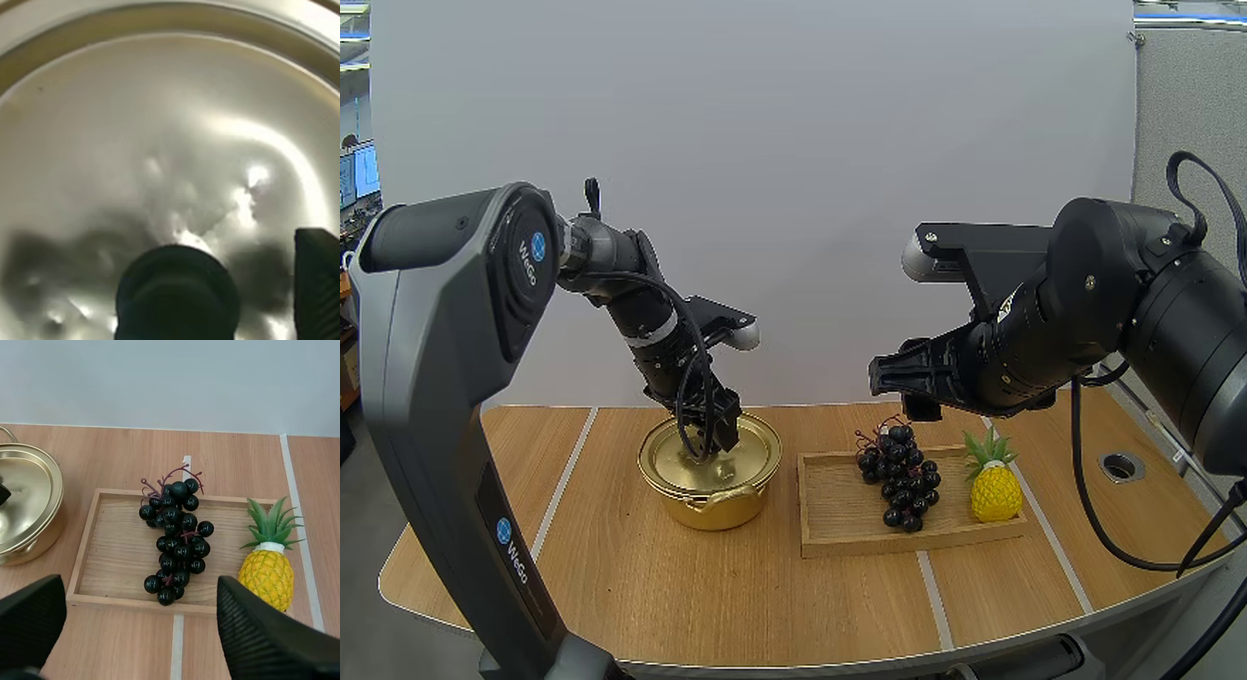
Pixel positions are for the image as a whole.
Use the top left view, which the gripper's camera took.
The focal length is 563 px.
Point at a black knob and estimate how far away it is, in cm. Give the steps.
Position in the image: (176, 321)
Edges: (118, 322), (237, 326)
Size in the image = √((237 - 118)² + (326 - 322)²) = 119 px
True size ≈ 2.3 cm
Depth = focal length × true size / size in the image = 563 × 2.3 / 119 = 10.9 cm
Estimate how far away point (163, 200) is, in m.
0.133
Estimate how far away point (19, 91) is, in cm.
13.8
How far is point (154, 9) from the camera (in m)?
0.138
